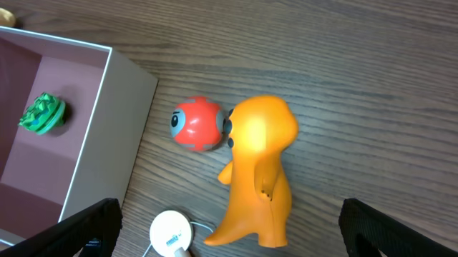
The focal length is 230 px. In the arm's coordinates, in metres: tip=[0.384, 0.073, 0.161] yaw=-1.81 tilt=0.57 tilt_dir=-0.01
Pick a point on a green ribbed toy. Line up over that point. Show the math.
Green ribbed toy: pixel (41, 117)
Spot straight below the gripper: (246, 182)
Offset right in the image ≈ -0.244 m
Offset up in the image ≈ 0.068 m
Image right, in the arm's axes = (cos(yaw), sin(yaw)) = (cos(-1.81), sin(-1.81)) = (-0.237, -0.972)
Image up, in the arm's axes = (-sin(yaw), cos(yaw)) = (0.972, -0.237)
Move = offset right × image right + offset up × image up = -0.244 × (-0.237, -0.972) + 0.068 × (0.972, -0.237) = (0.124, 0.221) m
Target = tip + move = (0.384, 0.073) + (0.124, 0.221) = (0.508, 0.294) m
Distance to move = √(0.124² + 0.221²) = 0.253 m
Lined up before moving (within 0.02 m)? 0.253 ≥ 0.02, so no
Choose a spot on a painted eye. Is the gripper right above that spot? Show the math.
Painted eye: pixel (179, 117)
Spot straight below the gripper: (246, 182)
Offset right in the image ≈ -0.065 m
Offset up in the image ≈ 0.060 m
Image right, in the arm's axes = (cos(yaw), sin(yaw)) = (cos(-1.81), sin(-1.81)) = (-0.237, -0.972)
Image up, in the arm's axes = (-sin(yaw), cos(yaw)) = (0.972, -0.237)
Move = offset right × image right + offset up × image up = -0.065 × (-0.237, -0.972) + 0.060 × (0.972, -0.237) = (0.074, 0.049) m
Target = tip + move = (0.384, 0.073) + (0.074, 0.049) = (0.458, 0.122) m
Distance to move = √(0.074² + 0.049²) = 0.089 m
Lined up (within 0.02 m)? 0.089 ≥ 0.02, so no
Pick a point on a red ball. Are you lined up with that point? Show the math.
Red ball: pixel (197, 116)
Spot straight below the gripper: (246, 182)
Offset right in the image ≈ -0.047 m
Offset up in the image ≈ 0.061 m
Image right, in the arm's axes = (cos(yaw), sin(yaw)) = (cos(-1.81), sin(-1.81)) = (-0.237, -0.972)
Image up, in the arm's axes = (-sin(yaw), cos(yaw)) = (0.972, -0.237)
Move = offset right × image right + offset up × image up = -0.047 × (-0.237, -0.972) + 0.061 × (0.972, -0.237) = (0.070, 0.031) m
Target = tip + move = (0.384, 0.073) + (0.070, 0.031) = (0.454, 0.104) m
Distance to move = √(0.070² + 0.031²) = 0.077 m
Lined up (within 0.02 m)? 0.077 ≥ 0.02, so no
